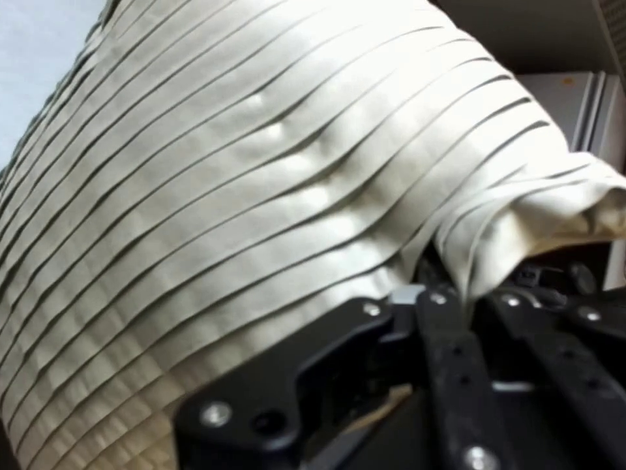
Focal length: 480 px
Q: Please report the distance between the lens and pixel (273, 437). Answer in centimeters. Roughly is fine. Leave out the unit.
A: 9
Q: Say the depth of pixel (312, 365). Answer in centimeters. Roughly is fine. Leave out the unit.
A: 10
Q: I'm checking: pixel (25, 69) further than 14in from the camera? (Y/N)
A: Y
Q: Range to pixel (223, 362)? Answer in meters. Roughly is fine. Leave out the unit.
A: 0.17
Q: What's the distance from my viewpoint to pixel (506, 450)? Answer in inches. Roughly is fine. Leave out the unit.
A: 3
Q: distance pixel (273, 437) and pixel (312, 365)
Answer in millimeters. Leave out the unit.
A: 17
